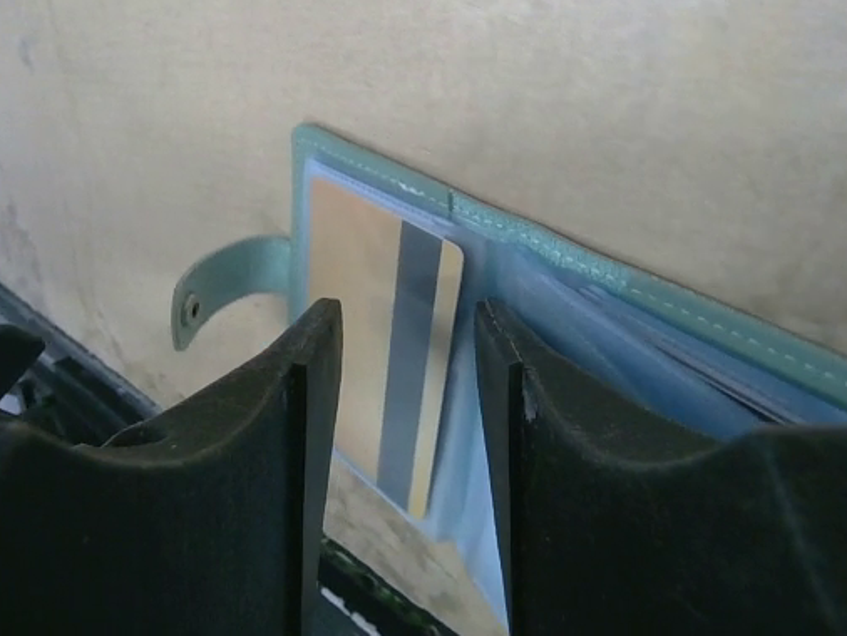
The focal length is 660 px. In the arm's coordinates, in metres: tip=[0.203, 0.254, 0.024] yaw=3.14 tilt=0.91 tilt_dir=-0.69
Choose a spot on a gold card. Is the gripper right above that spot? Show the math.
Gold card: at (394, 275)
Going straight down, the gripper lands at: (445, 296)
Error right in the picture ≈ -0.017 m
Error up in the picture ≈ 0.001 m
Picture right, in the arm's axes = (cos(yaw), sin(yaw)) = (cos(3.14), sin(3.14)) = (-1.000, 0.002)
Picture up, in the arm's axes = (-sin(yaw), cos(yaw)) = (-0.002, -1.000)
Move = error right · picture right + error up · picture up = -0.017 · (-1.000, 0.002) + 0.001 · (-0.002, -1.000) = (0.017, -0.001) m
New position = tip + move = (0.203, 0.254) + (0.017, -0.001) = (0.220, 0.253) m
Distance to move = √(0.017² + (-0.001)²) = 0.017 m
Lined up (within 0.02 m)? 0.017 < 0.02, so yes
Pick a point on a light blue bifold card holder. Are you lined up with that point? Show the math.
Light blue bifold card holder: at (692, 359)
Going straight down, the gripper lands at: (445, 296)
Error right in the picture ≈ 0.060 m
Error up in the picture ≈ 0.008 m, after correcting for the viewing angle (in raw pixels, the point is below the landing spot)
Picture right, in the arm's axes = (cos(yaw), sin(yaw)) = (cos(3.14), sin(3.14)) = (-1.000, 0.002)
Picture up, in the arm's axes = (-sin(yaw), cos(yaw)) = (-0.002, -1.000)
Move = error right · picture right + error up · picture up = 0.060 · (-1.000, 0.002) + 0.008 · (-0.002, -1.000) = (-0.060, -0.008) m
New position = tip + move = (0.203, 0.254) + (-0.060, -0.008) = (0.143, 0.246) m
Distance to move = √((-0.060)² + (-0.008)²) = 0.061 m
Lined up (within 0.02 m)? 0.061 ≥ 0.02, so no
